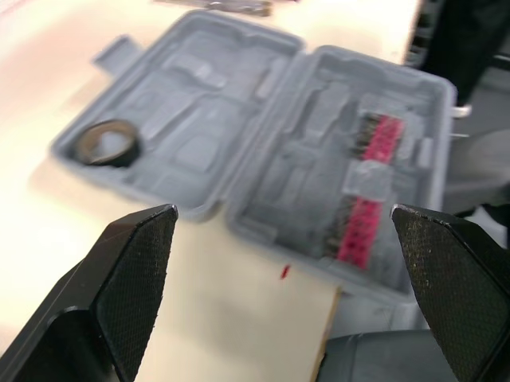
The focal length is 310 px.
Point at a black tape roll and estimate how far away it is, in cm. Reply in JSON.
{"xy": [121, 158], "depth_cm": 21.1}
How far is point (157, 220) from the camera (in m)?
0.085
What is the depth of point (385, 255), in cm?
19.2
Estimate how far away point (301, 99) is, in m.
0.244
